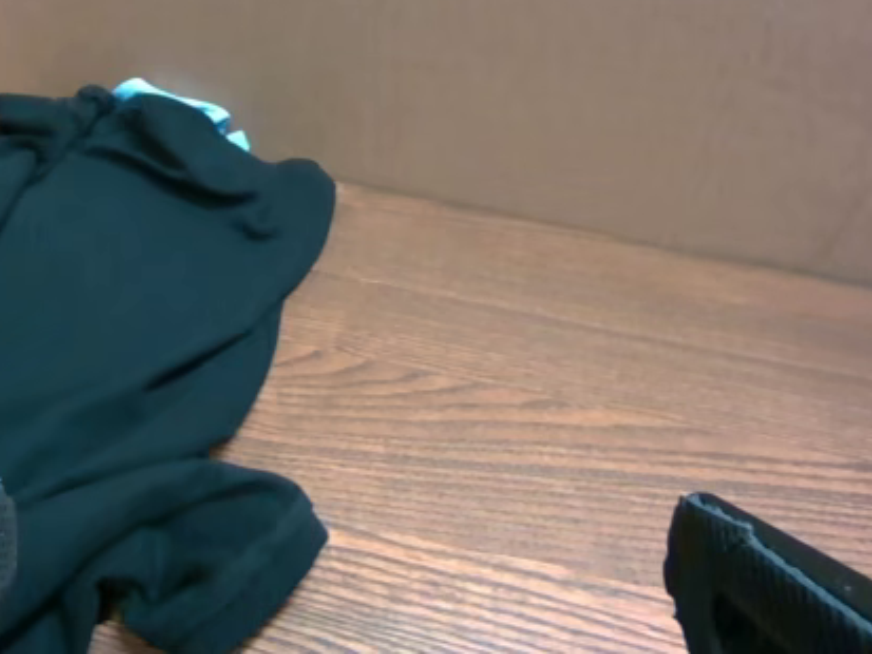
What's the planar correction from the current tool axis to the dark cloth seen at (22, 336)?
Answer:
left by 6.5 in, down by 4.4 in
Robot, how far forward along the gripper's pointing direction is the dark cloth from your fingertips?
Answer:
9.1 in
